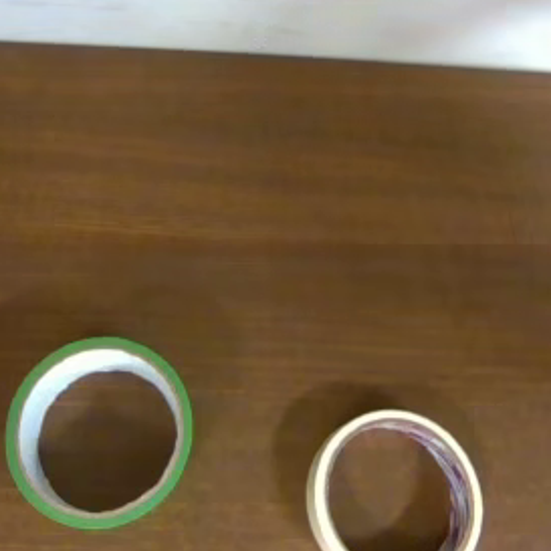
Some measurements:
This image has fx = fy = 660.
Query: The arm must reach the green tape roll at (101, 354), starting from the white tape roll at (390, 420); which direction across the image is that, left or right?
Result: left
Query: Assuming the lens faces south, is the green tape roll at (101, 354) east or west of the white tape roll at (390, 420)?
Result: east
